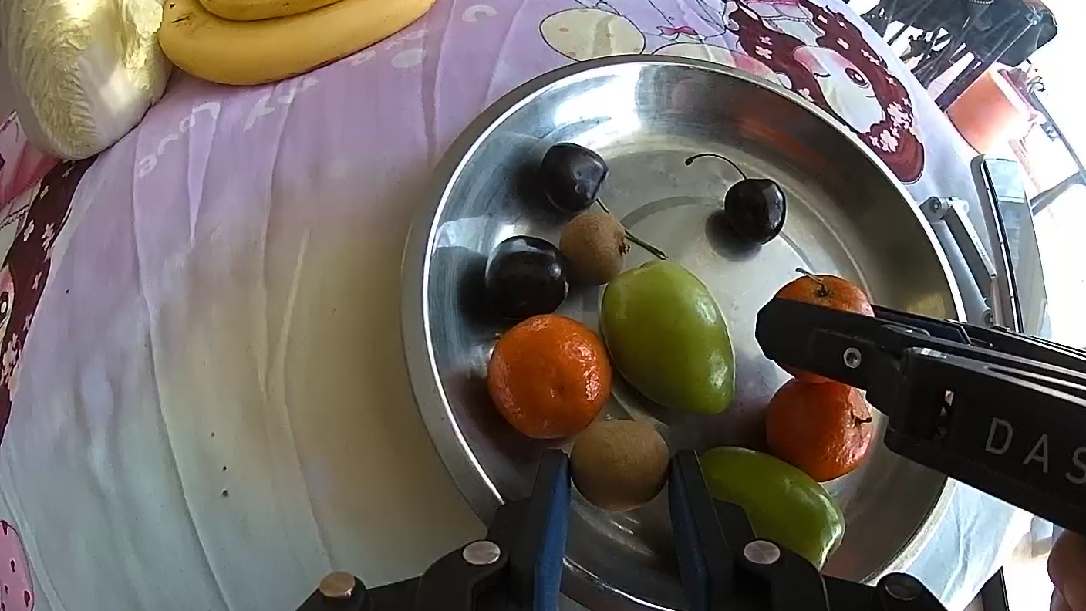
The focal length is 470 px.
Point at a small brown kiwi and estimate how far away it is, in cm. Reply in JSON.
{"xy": [618, 461], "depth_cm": 11.4}
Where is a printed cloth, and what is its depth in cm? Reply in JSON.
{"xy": [231, 276], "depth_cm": 13.7}
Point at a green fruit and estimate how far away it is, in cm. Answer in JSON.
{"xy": [770, 500], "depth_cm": 13.2}
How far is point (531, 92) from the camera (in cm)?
16.1
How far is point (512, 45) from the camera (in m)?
0.202
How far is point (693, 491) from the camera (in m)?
0.099
